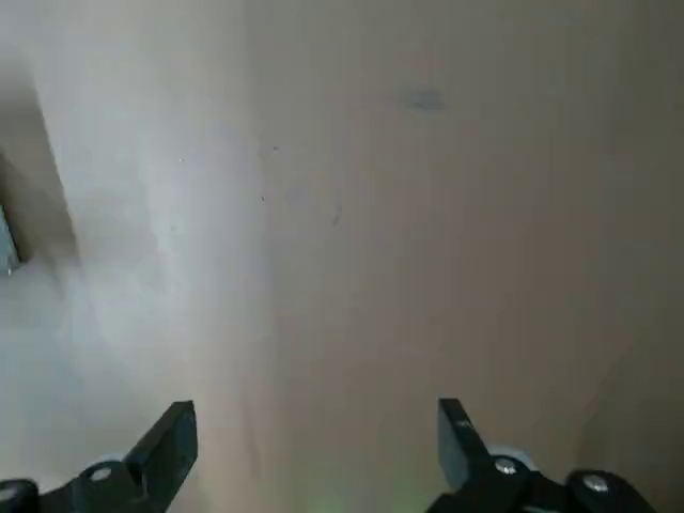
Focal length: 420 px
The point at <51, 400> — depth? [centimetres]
roughly 58.8 cm
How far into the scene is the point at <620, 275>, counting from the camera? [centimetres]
roughly 46.8 cm
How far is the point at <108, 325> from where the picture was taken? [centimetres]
roughly 53.5 cm
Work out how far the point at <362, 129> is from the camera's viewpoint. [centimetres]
roughly 42.9 cm
